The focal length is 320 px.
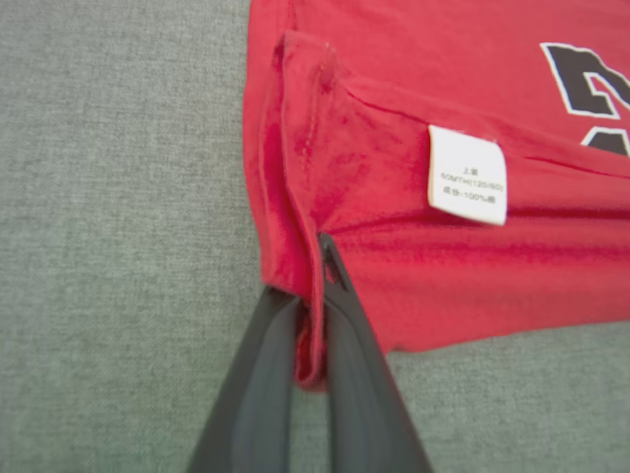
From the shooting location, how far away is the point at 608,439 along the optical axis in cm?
10.1

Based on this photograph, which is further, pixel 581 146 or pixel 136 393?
pixel 581 146

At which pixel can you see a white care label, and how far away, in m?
(466, 174), 0.106 m

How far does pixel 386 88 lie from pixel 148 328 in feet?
0.372

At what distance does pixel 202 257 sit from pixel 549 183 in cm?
12.3

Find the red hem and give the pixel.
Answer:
(309, 328)

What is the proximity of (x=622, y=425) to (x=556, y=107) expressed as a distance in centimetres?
12.3

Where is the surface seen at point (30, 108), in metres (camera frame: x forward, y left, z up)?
(0.098, 0.095, 0.043)

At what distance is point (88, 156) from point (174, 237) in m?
0.039

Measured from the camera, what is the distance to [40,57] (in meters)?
0.104

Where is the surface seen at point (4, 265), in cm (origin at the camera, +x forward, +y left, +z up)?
(8.4, 8.9, -0.8)

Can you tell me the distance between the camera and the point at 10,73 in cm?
10.1

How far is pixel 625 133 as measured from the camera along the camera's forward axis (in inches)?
5.55

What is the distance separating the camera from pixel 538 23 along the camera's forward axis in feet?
0.512

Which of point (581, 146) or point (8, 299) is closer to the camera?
point (8, 299)

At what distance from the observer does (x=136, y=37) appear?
0.112 m

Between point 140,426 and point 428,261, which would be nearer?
point 140,426

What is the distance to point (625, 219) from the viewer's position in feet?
0.403

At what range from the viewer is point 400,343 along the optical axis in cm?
10.0
